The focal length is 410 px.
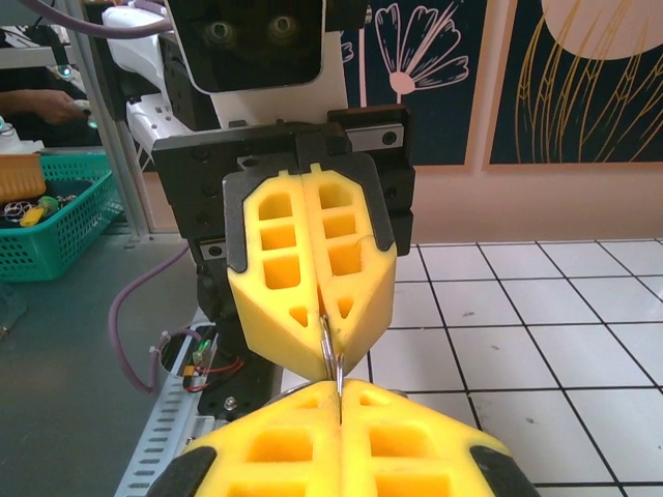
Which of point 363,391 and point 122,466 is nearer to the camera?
point 363,391

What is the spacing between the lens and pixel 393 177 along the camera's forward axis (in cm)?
17.2

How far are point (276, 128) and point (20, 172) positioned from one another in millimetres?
695

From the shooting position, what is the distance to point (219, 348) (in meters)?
0.464

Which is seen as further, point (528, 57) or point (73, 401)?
point (528, 57)

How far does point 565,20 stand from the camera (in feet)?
1.927

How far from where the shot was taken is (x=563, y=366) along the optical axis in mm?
454

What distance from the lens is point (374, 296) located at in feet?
0.379

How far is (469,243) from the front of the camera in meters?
0.687

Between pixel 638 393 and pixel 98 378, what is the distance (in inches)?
22.92

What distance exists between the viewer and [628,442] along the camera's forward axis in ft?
1.226

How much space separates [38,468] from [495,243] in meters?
0.662

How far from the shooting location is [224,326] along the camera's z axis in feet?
1.365

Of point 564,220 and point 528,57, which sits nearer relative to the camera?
point 528,57

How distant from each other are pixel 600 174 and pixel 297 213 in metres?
0.756

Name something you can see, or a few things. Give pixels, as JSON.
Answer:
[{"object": "keyring", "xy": [329, 350]}]

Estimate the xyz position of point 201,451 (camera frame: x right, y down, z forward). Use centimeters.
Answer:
(-2.0, 3.1, 6.3)

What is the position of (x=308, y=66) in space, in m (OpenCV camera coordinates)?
(-0.007, -0.060, 0.131)
